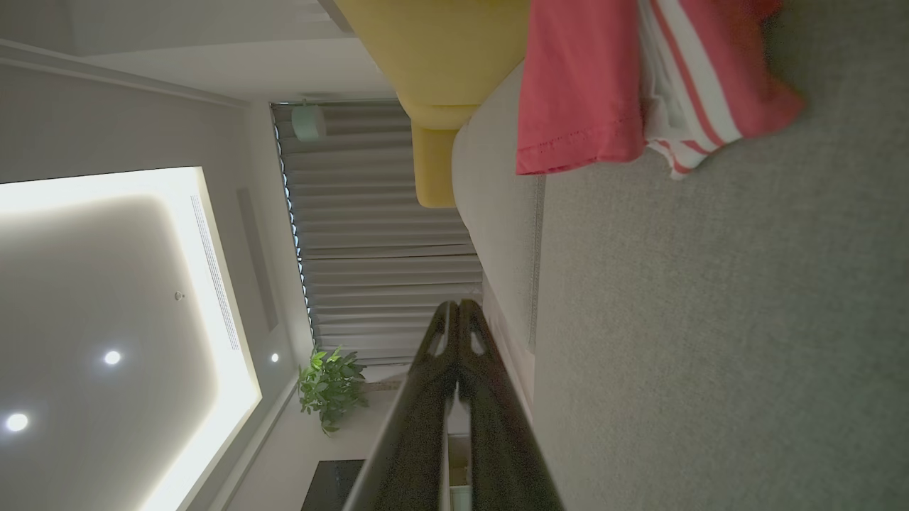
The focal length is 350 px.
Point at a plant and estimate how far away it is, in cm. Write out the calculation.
Position in the image: (329, 382)
Edges: (299, 395), (361, 386)
Apparent size = √((361 - 299)² + (395 - 386)²) = 63 px
True size ≈ 59.4 cm
Depth = focal length · true size / apparent size = 350 · 59.4 / 63 = 330.0 cm
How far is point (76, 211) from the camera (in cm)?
172.8
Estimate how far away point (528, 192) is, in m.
0.570
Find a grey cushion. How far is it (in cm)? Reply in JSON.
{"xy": [497, 196], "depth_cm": 72.4}
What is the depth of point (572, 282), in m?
0.285
